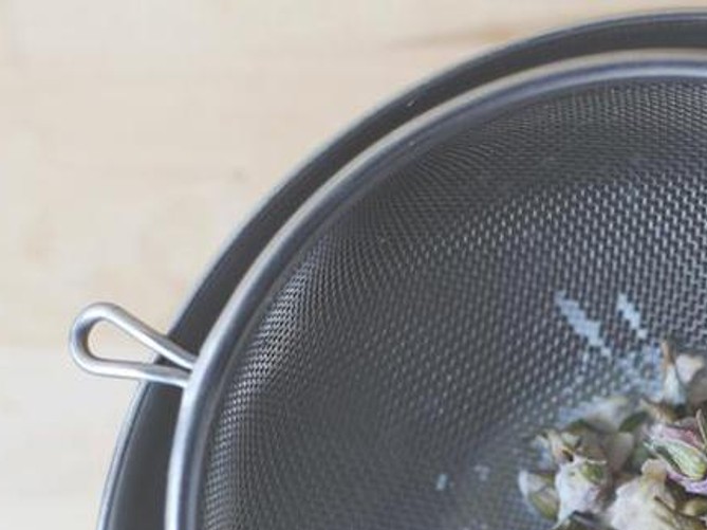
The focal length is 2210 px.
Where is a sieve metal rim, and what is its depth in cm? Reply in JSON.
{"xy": [210, 401], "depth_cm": 44.8}
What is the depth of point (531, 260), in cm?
50.3
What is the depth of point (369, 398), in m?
0.498
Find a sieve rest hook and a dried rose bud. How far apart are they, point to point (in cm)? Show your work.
Sieve rest hook: at (126, 364), depth ≈ 43.8 cm
Dried rose bud: at (647, 510), depth ≈ 49.4 cm
Offset in the image plane ≈ 10.6 cm
Depth offset = 49.4 - 43.8 = 5.6 cm
Straight-line distance = √(offset in the image plane² + depth offset²) = √(10.6² + 5.6²) = 12.0 cm
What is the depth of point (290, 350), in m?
0.475
